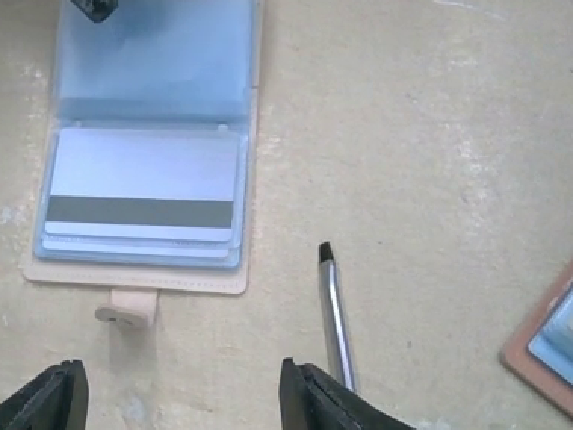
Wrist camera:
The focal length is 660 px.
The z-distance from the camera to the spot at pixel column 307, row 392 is 0.11 m.
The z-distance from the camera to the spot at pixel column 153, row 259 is 0.29 m.
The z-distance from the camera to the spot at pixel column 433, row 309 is 0.30 m.
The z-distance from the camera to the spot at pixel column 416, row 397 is 0.29 m.
